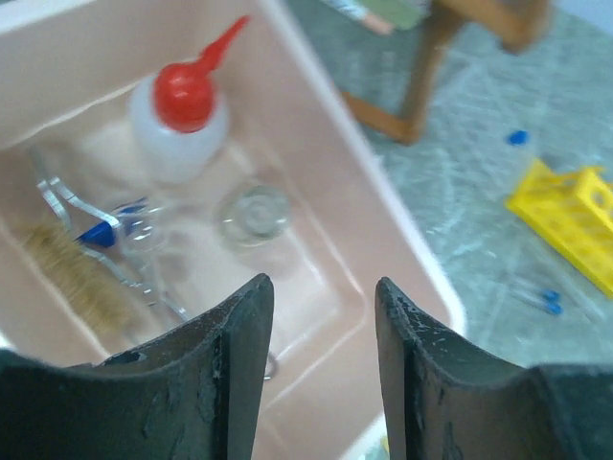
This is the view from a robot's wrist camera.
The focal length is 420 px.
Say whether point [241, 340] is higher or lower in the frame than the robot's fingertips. Point [241, 340] is lower in the frame.
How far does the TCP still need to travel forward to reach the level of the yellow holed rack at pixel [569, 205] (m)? The yellow holed rack at pixel [569, 205]: 0.233 metres.
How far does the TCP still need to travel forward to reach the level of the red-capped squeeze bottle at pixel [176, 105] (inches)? Around 4.1 inches forward.
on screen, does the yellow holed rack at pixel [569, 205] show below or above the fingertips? The yellow holed rack at pixel [569, 205] appears above the fingertips in the image.
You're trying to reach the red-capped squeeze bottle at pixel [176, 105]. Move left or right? It's left for the red-capped squeeze bottle at pixel [176, 105].
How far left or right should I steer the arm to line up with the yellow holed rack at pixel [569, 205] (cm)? 25.7 centimetres right or so.
